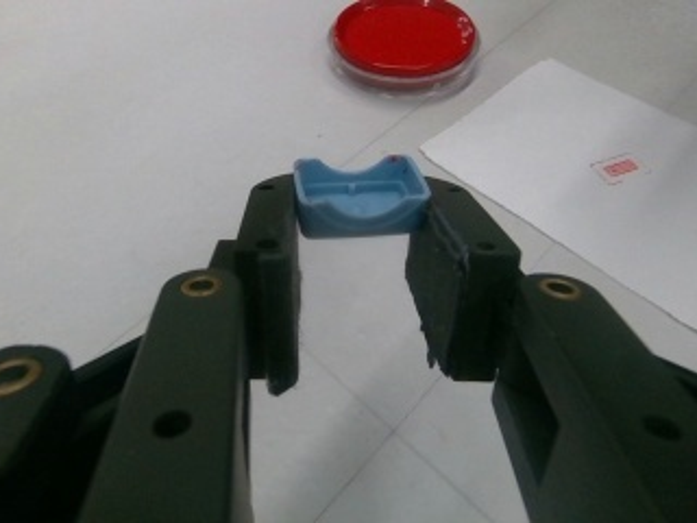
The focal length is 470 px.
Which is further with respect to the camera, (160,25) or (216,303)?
(160,25)

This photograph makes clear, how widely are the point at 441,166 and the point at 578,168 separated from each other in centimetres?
6.0

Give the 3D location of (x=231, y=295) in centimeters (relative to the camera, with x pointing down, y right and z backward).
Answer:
(0.5, -1.8, -7.2)

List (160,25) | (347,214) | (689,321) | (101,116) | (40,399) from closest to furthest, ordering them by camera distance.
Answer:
(40,399)
(347,214)
(689,321)
(101,116)
(160,25)

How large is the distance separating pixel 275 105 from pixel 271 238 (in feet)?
0.582

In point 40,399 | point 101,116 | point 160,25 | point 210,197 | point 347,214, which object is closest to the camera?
point 40,399

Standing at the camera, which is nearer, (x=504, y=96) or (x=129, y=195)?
(x=129, y=195)

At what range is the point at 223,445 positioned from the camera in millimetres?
48

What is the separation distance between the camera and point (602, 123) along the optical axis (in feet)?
0.762

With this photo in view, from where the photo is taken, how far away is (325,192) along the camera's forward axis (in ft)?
0.288

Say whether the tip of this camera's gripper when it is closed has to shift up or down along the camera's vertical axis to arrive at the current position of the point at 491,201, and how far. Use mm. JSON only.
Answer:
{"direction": "up", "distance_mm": 21}

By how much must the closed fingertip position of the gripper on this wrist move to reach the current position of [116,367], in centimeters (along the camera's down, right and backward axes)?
(2.1, -3.4, 3.8)

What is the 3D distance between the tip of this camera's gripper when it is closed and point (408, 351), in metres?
0.071

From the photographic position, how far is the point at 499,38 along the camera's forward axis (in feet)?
0.897

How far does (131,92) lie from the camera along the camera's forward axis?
246mm

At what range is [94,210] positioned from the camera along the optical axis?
0.657 ft

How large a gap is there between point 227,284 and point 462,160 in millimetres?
167

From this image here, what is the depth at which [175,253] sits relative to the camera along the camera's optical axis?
0.187 meters

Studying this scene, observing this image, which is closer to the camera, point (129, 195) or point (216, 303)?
point (216, 303)

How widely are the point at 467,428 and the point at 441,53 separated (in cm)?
18.6

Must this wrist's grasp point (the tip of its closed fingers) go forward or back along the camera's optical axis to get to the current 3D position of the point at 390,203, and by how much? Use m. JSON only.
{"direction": "back", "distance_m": 0.022}

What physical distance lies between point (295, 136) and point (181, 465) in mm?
199

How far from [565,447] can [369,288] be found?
0.122 m

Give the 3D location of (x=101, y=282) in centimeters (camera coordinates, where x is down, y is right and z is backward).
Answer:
(0.8, -9.7, -17.9)

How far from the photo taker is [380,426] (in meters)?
0.150

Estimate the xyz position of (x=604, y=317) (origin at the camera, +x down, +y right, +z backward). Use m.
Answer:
(0.008, 0.036, -0.068)

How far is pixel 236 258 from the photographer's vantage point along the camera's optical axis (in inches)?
3.13
